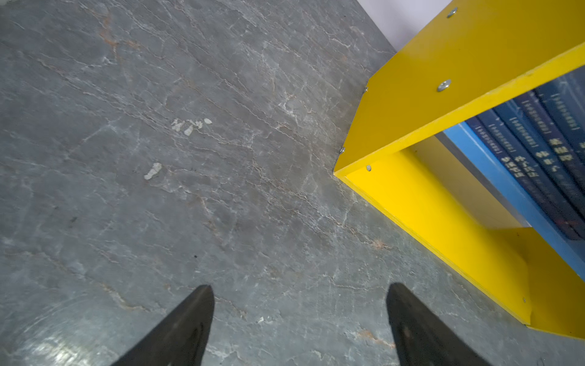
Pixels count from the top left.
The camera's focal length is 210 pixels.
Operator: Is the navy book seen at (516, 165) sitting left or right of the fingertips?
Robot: right
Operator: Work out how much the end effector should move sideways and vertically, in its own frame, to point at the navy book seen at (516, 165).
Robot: right: 0.183 metres, then up: 0.022 metres
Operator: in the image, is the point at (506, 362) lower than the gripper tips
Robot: yes
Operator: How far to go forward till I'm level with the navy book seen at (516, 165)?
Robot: 0.092 metres
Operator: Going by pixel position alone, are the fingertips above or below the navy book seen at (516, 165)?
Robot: below
